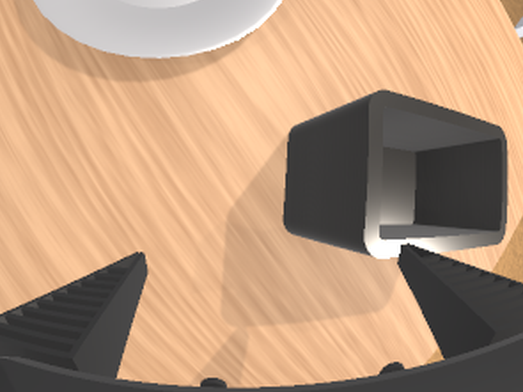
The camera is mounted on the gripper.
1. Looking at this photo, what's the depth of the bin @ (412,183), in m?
0.231
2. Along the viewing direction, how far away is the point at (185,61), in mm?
177
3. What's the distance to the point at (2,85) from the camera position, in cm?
14.1
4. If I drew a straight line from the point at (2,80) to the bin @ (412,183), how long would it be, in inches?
11.1
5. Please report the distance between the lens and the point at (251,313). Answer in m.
0.194
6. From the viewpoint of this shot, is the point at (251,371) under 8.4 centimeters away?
no
